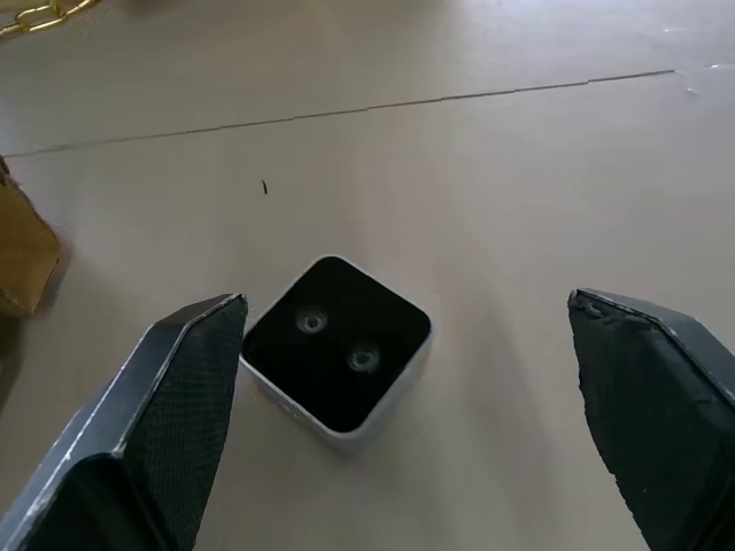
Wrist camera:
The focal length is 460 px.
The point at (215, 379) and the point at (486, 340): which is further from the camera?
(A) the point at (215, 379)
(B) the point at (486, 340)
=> (B) the point at (486, 340)
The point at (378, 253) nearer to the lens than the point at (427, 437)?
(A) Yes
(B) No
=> (B) No
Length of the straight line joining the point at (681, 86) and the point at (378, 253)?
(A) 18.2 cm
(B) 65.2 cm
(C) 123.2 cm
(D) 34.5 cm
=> (A) 18.2 cm
